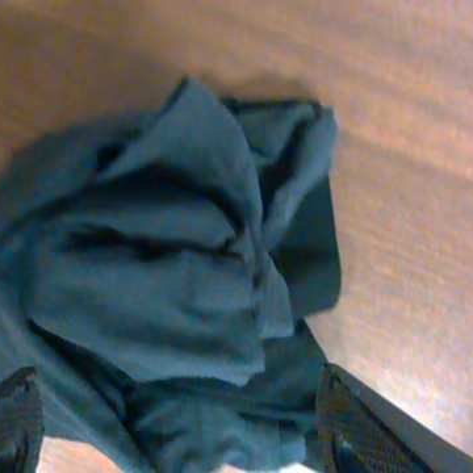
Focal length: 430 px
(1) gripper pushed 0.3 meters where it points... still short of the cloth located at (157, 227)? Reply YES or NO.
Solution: NO.
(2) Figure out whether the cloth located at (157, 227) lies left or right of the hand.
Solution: Left.
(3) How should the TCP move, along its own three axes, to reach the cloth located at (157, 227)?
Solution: Left: 0.015 meters, then down: 0.038 meters, then forward: 0.168 meters.
